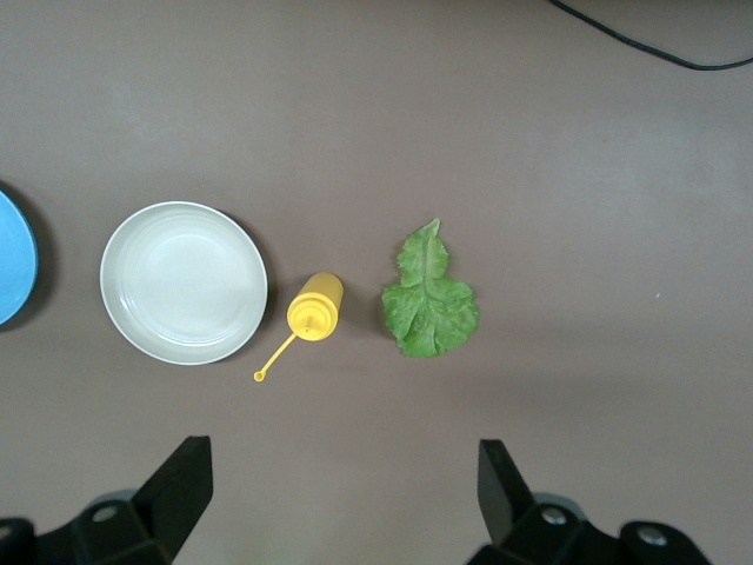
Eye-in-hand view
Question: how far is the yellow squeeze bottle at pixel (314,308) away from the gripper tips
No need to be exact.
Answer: approx. 0.26 m

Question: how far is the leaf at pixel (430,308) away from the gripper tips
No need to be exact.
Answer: approx. 0.40 m

